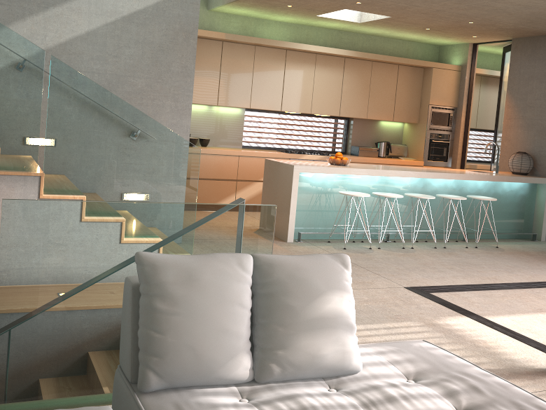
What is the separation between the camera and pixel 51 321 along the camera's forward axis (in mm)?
2829

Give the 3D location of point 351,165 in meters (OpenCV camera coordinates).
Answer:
(1.00, -0.50, 7.93)

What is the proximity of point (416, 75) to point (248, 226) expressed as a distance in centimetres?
802

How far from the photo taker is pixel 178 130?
647cm

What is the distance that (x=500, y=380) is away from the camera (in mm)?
2755

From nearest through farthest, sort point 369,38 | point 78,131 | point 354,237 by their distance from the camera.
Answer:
1. point 78,131
2. point 354,237
3. point 369,38

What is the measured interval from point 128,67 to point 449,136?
250 inches

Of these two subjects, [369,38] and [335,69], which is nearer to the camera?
[335,69]

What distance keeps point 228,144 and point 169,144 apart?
4519 mm

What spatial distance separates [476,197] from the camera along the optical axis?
27.2 feet

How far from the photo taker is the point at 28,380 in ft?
9.29

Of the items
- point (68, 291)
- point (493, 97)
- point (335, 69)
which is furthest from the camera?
point (493, 97)

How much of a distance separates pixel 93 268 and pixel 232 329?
840mm

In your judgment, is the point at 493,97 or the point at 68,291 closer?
the point at 68,291

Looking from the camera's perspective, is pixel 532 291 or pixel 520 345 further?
pixel 532 291

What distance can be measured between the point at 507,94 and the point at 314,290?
8.12 meters

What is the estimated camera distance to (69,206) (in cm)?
278

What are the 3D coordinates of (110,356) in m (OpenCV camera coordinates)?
(-0.77, 0.71, 2.98)

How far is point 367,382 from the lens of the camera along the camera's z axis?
103 inches

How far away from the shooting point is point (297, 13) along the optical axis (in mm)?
8764

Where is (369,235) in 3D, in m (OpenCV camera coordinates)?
(1.21, 0.38, 7.95)

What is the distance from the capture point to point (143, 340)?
7.54 ft

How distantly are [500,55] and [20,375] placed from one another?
10.9 meters
